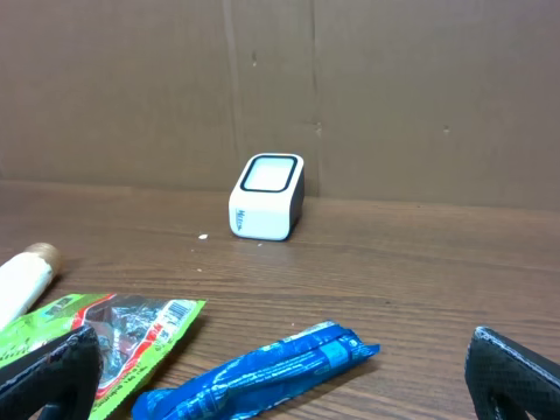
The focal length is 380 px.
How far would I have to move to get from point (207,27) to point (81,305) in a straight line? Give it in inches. 18.3 in
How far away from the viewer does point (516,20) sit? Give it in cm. 47.8 cm
